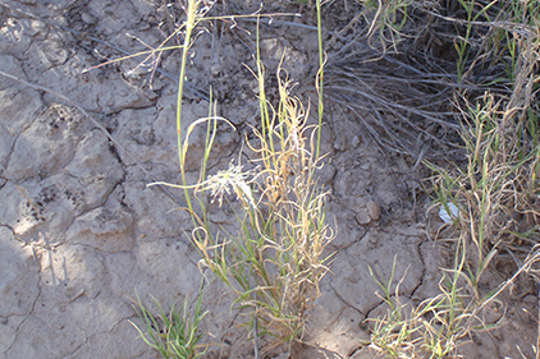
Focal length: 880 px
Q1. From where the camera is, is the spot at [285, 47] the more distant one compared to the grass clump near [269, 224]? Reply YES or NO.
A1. YES

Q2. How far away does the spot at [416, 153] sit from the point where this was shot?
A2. It's roughly 35.0 inches from the lens.

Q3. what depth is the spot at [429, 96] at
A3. Around 36.0 inches.

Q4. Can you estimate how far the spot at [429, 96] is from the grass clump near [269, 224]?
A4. I'd say 10.8 inches.

